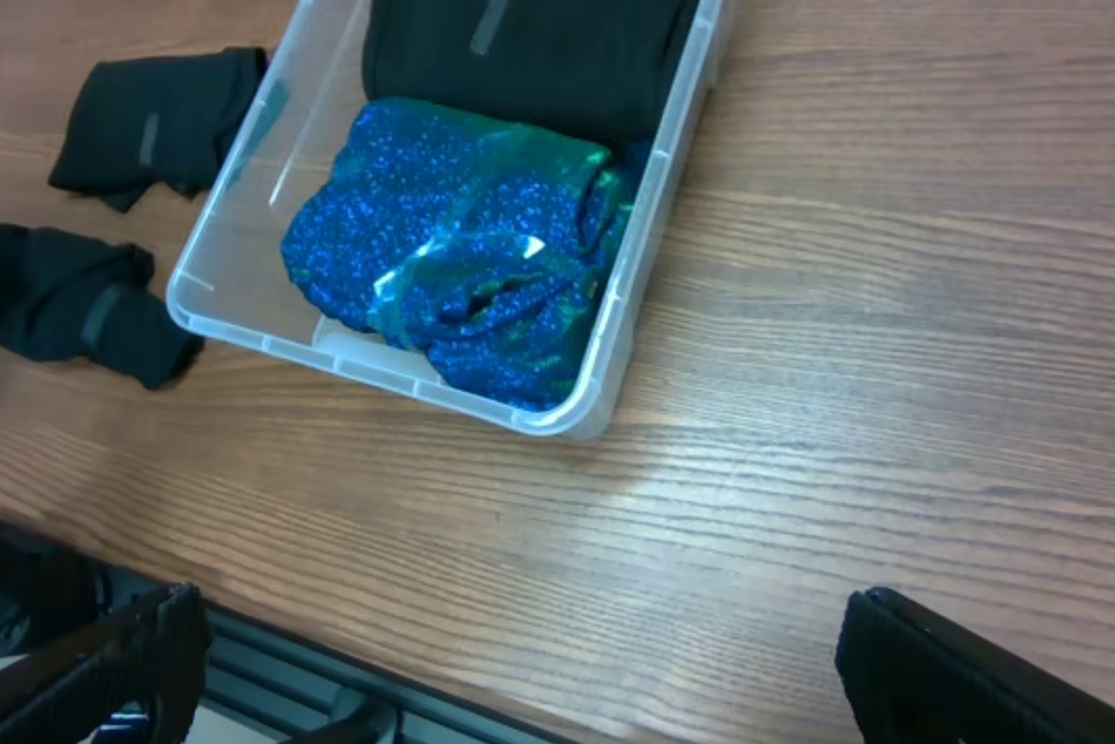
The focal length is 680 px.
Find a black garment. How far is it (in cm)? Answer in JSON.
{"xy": [162, 105], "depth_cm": 61.9}
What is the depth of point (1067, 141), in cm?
41.4
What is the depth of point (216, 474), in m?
0.529
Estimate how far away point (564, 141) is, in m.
0.419
